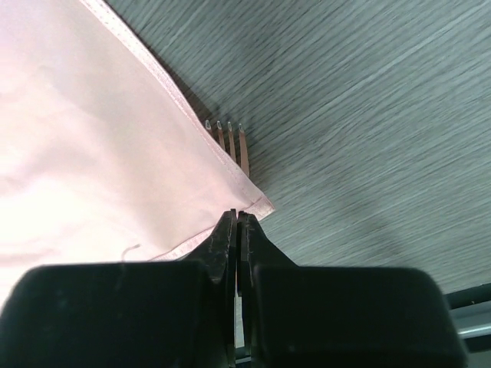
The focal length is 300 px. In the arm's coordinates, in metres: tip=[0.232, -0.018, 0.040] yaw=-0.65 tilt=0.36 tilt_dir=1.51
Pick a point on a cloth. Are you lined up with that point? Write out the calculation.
Cloth: pixel (115, 174)
Where the gripper would land: (249, 196)
Gap right in the picture ≈ -0.088 m
Gap up in the picture ≈ -0.002 m
Picture right, in the arm's axes = (cos(yaw), sin(yaw)) = (cos(-0.65), sin(-0.65)) = (0.796, -0.605)
Picture up, in the arm's axes = (-sin(yaw), cos(yaw)) = (0.605, 0.796)
Move = gap right × picture right + gap up × picture up = -0.088 × (0.796, -0.605) + (-0.002) × (0.605, 0.796) = (-0.071, 0.052) m
Target = tip + move = (0.232, -0.018) + (-0.071, 0.052) = (0.161, 0.034) m
Distance to move = √((-0.071)² + 0.052²) = 0.088 m
Lined up (within 0.02 m)? 0.088 ≥ 0.02, so no
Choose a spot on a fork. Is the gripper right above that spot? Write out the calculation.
Fork: pixel (242, 143)
Where the gripper would land: (249, 196)
Gap right in the picture ≈ -0.005 m
Gap up in the picture ≈ 0.029 m
Picture right, in the arm's axes = (cos(yaw), sin(yaw)) = (cos(-0.65), sin(-0.65)) = (0.796, -0.605)
Picture up, in the arm's axes = (-sin(yaw), cos(yaw)) = (0.605, 0.796)
Move = gap right × picture right + gap up × picture up = -0.005 × (0.796, -0.605) + 0.029 × (0.605, 0.796) = (0.014, 0.026) m
Target = tip + move = (0.232, -0.018) + (0.014, 0.026) = (0.246, 0.008) m
Distance to move = √(0.014² + 0.026²) = 0.030 m
Lined up (within 0.02 m)? 0.030 ≥ 0.02, so no
